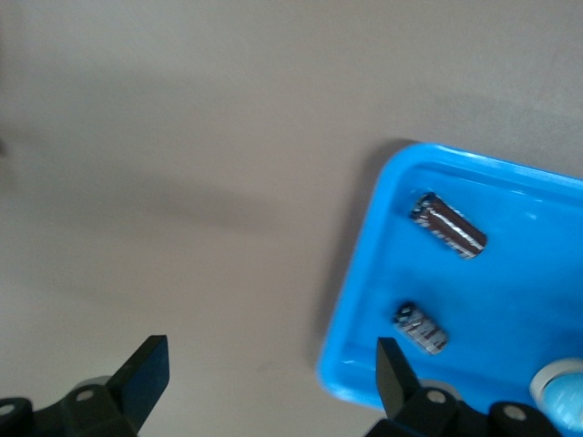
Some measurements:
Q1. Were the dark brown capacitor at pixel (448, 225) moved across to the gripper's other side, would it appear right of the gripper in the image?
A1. no

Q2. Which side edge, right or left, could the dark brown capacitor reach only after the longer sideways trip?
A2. left

